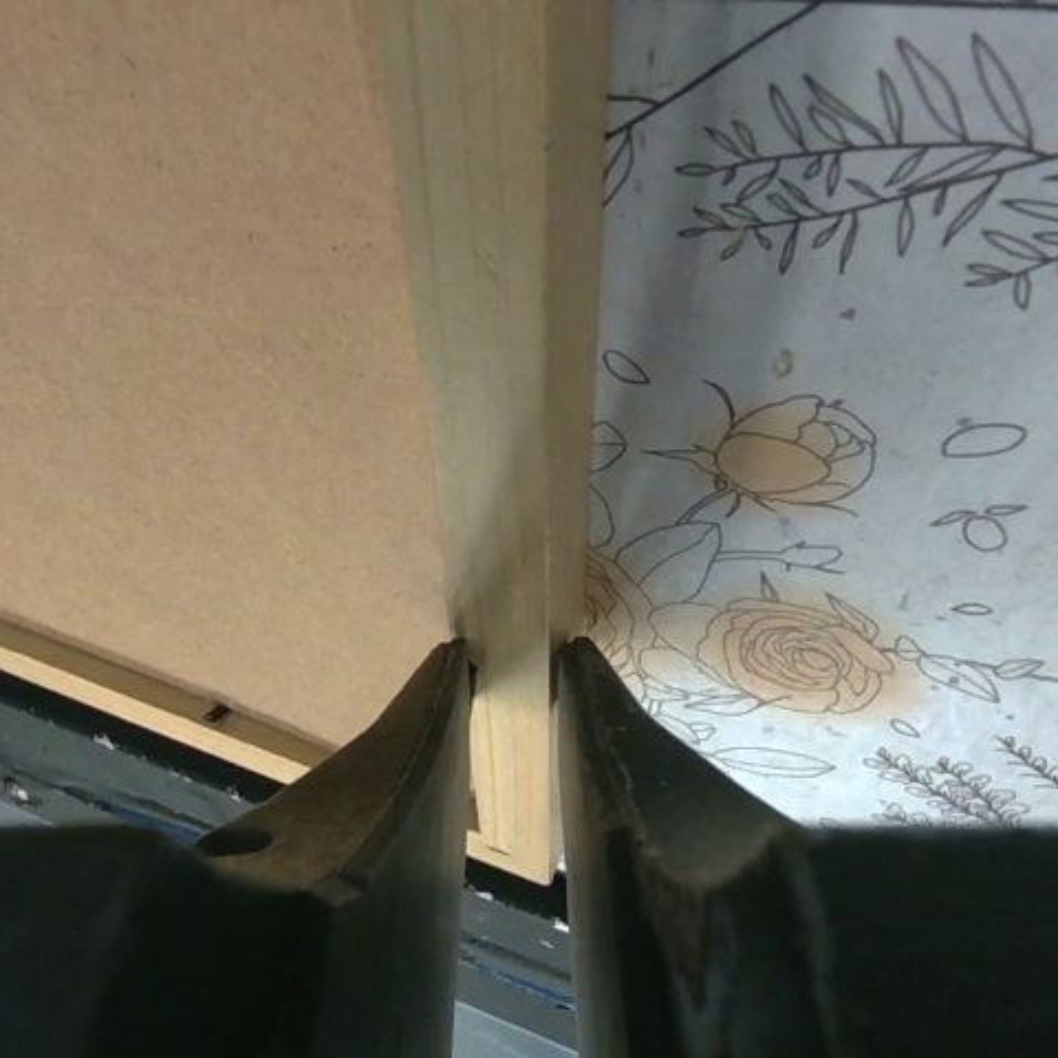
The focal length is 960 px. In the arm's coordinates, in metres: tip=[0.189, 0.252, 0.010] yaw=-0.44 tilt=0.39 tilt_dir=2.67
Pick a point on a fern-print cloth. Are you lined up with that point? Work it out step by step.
Fern-print cloth: pixel (1021, 474)
Spot straight below the gripper: (515, 656)
Offset right in the image ≈ 0.056 m
Offset up in the image ≈ 0.052 m
Image right, in the arm's axes = (cos(yaw), sin(yaw)) = (cos(-0.44), sin(-0.44)) = (0.905, -0.426)
Image up, in the arm's axes = (-sin(yaw), cos(yaw)) = (0.426, 0.905)
Move = offset right × image right + offset up × image up = 0.056 × (0.905, -0.426) + 0.052 × (0.426, 0.905) = (0.073, 0.023) m
New position = tip + move = (0.189, 0.252) + (0.073, 0.023) = (0.262, 0.275) m
Distance to move = √(0.073² + 0.023²) = 0.077 m
Lined up (within 0.02 m)? 0.077 ≥ 0.02, so no
